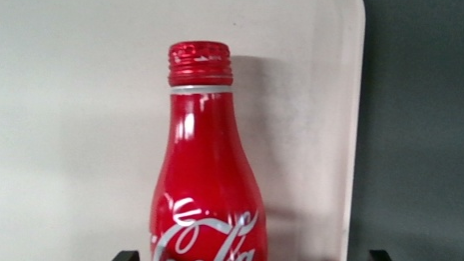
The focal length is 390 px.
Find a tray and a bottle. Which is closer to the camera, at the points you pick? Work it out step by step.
Tray: at (64, 29), depth ≈ 21.5 cm
Bottle: at (208, 245), depth ≈ 15.0 cm
Depths: 15.0 < 21.5
Answer: bottle
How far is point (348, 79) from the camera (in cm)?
19.5
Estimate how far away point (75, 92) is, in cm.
21.6
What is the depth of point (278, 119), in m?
0.202
